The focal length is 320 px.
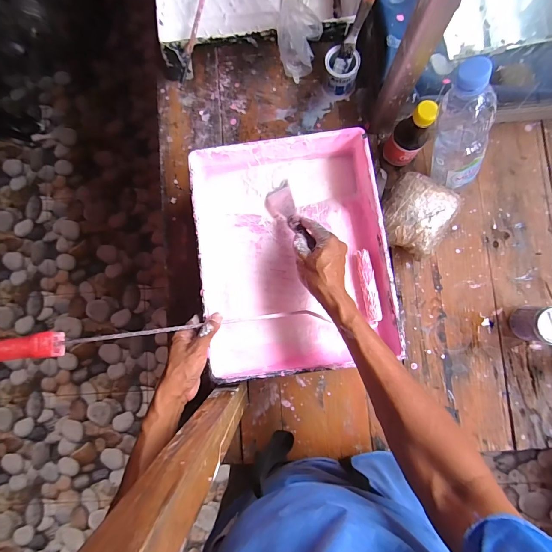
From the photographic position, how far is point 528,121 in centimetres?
53.7

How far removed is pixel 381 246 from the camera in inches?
18.83

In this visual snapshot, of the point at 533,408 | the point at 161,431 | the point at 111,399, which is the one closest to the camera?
the point at 161,431

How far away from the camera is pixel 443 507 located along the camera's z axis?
29.2 cm

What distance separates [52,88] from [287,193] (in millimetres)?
1486

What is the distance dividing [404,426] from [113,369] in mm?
1281

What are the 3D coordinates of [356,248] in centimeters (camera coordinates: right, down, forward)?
(12.7, -4.4, 50.8)

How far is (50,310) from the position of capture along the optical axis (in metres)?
1.355

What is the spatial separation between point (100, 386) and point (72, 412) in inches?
5.82

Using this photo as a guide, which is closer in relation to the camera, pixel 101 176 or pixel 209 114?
pixel 209 114

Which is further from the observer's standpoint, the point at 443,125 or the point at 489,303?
the point at 489,303

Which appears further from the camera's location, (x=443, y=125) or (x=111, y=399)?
(x=111, y=399)

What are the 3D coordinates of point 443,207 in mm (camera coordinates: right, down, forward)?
(251, -103, 478)

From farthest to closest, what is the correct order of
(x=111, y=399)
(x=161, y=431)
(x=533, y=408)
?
(x=111, y=399)
(x=533, y=408)
(x=161, y=431)

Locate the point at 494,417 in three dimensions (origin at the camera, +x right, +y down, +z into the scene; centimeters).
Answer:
(35.4, 22.9, 52.8)

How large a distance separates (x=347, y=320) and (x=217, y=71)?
521mm

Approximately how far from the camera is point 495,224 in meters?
0.543

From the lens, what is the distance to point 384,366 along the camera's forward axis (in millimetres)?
356

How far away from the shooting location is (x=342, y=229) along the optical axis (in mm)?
518

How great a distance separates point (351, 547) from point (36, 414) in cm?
151.2

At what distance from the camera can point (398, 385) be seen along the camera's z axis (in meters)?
0.343

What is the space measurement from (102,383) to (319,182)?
4.061 feet

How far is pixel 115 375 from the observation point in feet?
4.332
